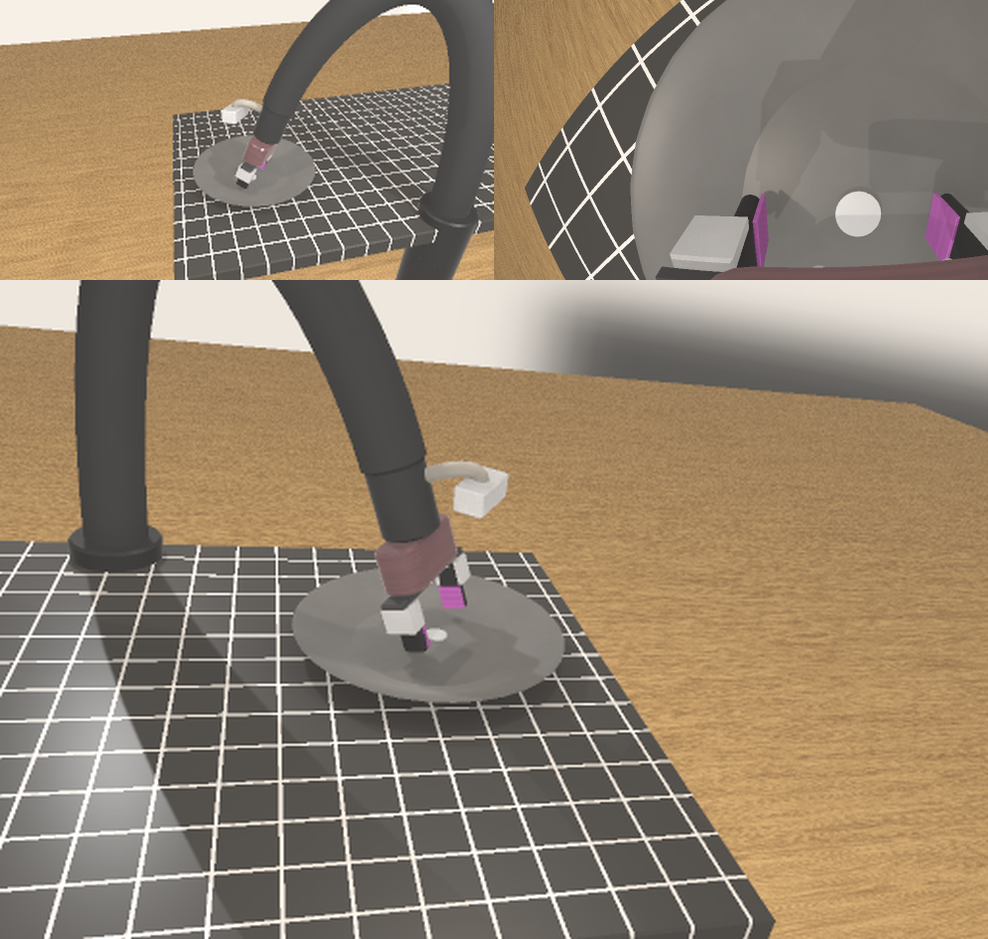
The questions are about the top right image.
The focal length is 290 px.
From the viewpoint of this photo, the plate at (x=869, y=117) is 12.4 cm away.
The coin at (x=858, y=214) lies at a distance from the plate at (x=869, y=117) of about 4.5 cm.
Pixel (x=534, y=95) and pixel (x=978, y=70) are 152.5 cm apart.
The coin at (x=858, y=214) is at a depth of 12.0 cm.
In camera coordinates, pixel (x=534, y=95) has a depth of 114.9 cm.
